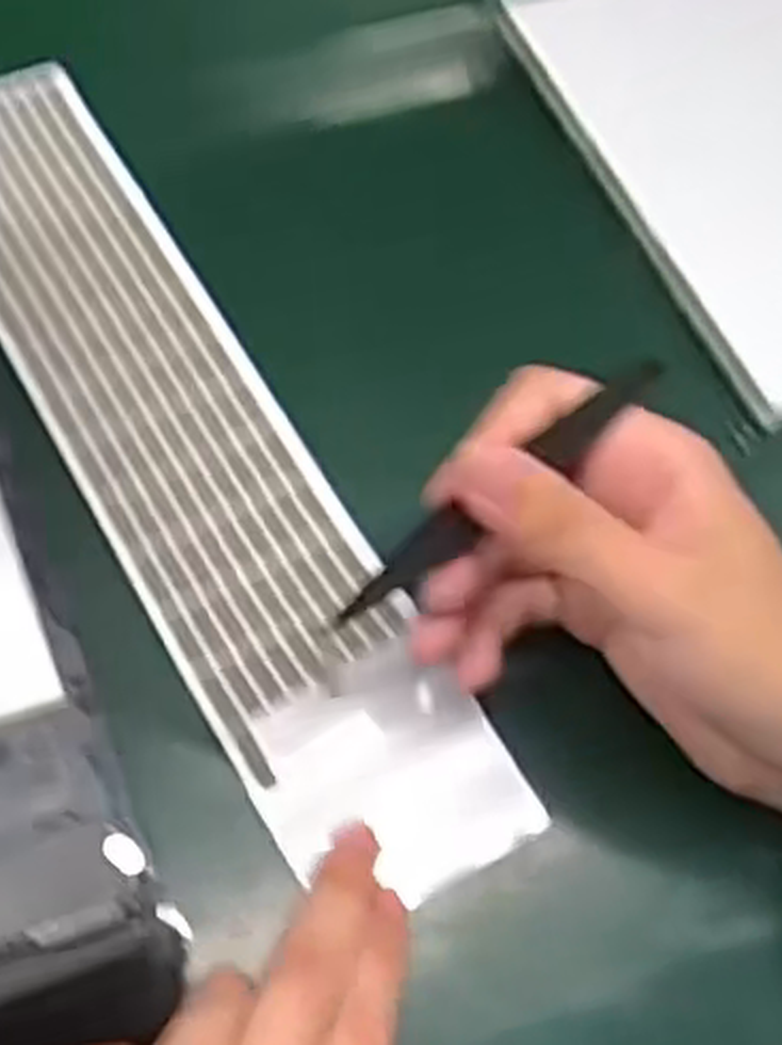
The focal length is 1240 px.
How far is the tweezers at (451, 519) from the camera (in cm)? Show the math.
Edges: (332, 620), (663, 371)
True span across the line of sight: about 10.6 cm
Span in pixels = sqrt((663 - 332)^2 + (620 - 371)^2) = 414 px
Depth = focal length * true span / span in pixels = 1240 * 10.6 / 414 = 31.7 cm
